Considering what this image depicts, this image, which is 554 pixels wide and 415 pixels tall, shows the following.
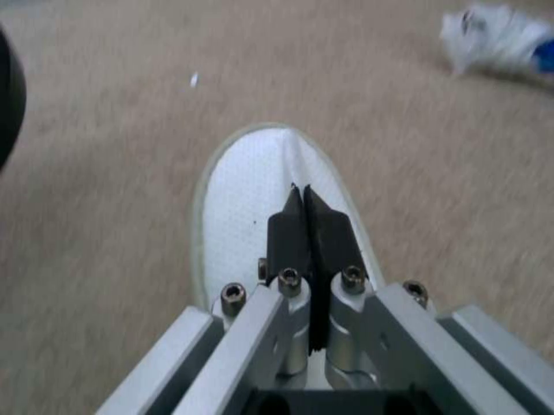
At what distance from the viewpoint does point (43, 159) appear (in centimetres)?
29.9

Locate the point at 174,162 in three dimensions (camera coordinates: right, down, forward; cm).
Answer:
(-11.0, -3.4, 29.2)

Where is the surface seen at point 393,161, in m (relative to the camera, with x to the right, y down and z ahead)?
(0.117, -0.034, 0.286)

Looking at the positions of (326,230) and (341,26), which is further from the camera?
(341,26)

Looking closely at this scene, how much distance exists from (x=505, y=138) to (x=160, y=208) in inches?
14.40

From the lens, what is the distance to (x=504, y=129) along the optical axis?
315mm

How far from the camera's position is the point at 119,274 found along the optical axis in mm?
215

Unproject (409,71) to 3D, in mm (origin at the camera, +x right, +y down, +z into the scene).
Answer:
(186, -145, 399)

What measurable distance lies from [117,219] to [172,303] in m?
0.09

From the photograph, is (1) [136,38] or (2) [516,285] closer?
(2) [516,285]

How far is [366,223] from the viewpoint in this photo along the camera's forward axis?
0.24 m

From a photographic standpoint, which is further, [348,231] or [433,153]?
[433,153]

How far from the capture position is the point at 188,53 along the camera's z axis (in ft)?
1.48

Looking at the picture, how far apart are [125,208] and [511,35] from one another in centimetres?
49.1

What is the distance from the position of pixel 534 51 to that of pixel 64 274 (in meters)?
0.56

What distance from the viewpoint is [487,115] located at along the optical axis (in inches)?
13.06

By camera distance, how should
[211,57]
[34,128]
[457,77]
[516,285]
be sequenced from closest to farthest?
[516,285], [34,128], [457,77], [211,57]

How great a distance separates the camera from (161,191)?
267 millimetres

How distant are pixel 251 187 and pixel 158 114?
0.730ft

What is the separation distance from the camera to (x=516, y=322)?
7.38 inches

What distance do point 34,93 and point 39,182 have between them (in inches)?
6.87

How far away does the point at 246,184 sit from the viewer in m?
0.19

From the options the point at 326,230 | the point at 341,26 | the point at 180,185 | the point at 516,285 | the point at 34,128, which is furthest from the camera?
the point at 341,26
